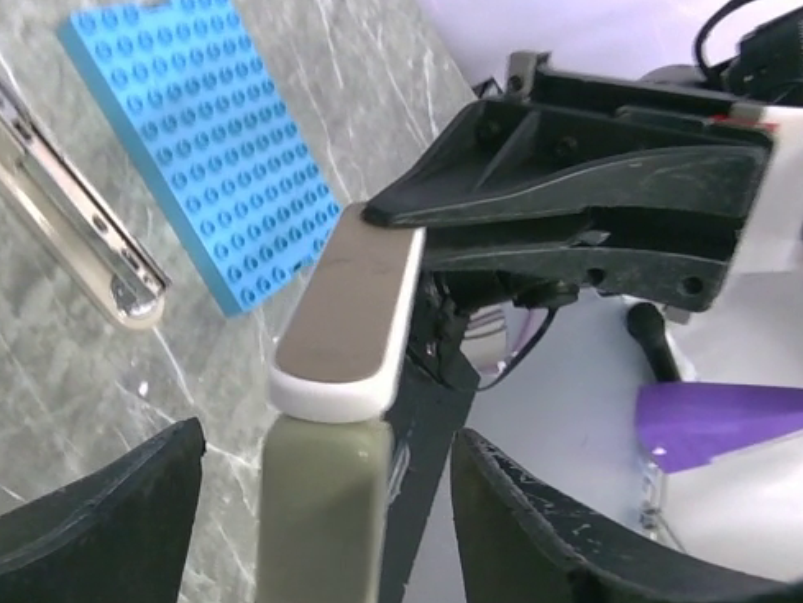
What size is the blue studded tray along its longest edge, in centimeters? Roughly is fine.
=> 19
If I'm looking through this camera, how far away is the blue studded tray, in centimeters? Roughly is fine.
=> 40
